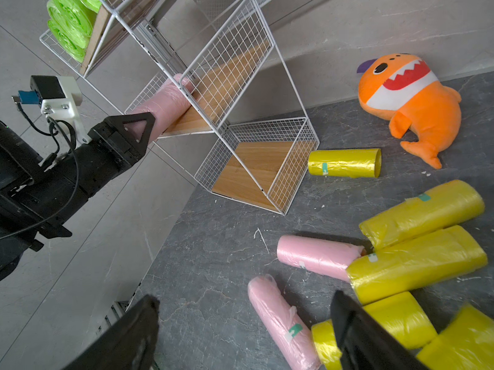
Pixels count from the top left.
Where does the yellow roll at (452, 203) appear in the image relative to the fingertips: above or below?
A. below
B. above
B
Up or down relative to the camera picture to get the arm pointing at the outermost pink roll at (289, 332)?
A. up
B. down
B
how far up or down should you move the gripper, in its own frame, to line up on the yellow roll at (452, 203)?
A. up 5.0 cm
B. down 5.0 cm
B
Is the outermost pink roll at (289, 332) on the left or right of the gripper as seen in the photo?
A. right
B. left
A
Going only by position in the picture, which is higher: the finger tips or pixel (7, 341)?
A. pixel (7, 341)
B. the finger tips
B
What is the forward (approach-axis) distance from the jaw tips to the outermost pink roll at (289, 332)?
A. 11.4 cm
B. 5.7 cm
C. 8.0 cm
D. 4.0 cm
A
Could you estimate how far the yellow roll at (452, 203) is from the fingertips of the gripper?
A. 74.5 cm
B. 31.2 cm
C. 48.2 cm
B
